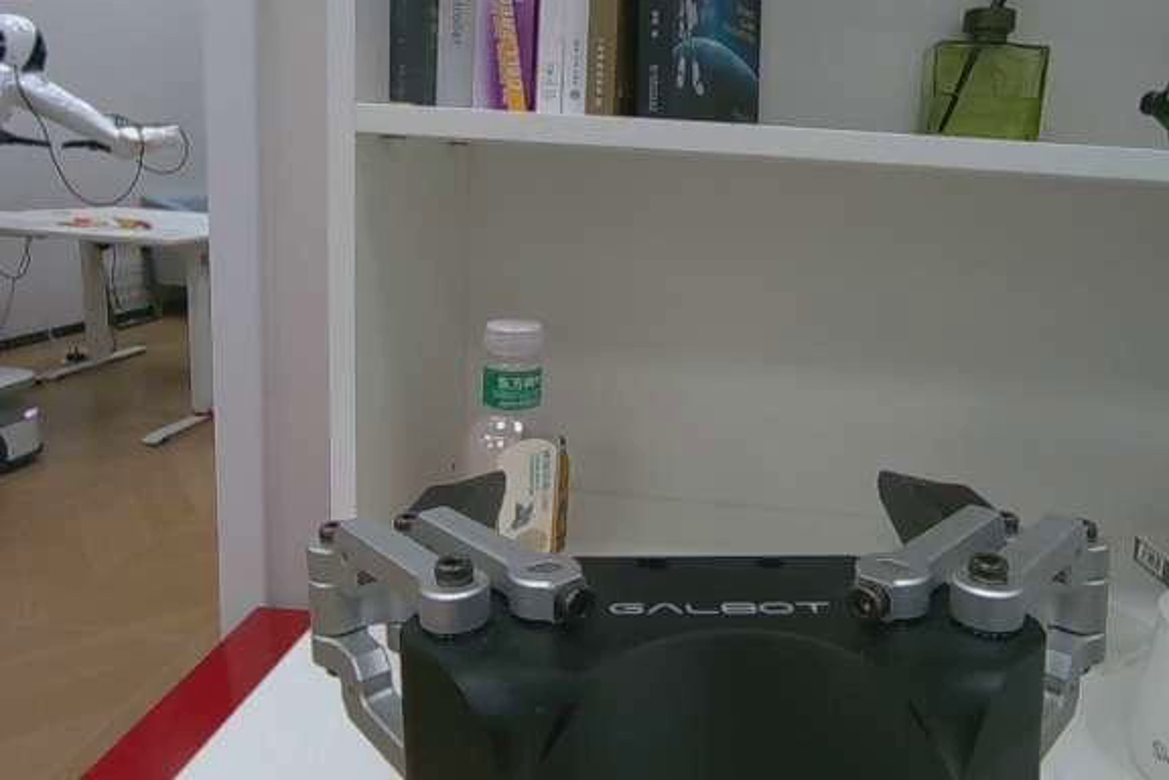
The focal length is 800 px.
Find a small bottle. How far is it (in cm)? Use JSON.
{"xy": [985, 98], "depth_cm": 63.0}
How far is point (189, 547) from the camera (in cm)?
206.8
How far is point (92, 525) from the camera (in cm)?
216.2
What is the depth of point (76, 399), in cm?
316.1
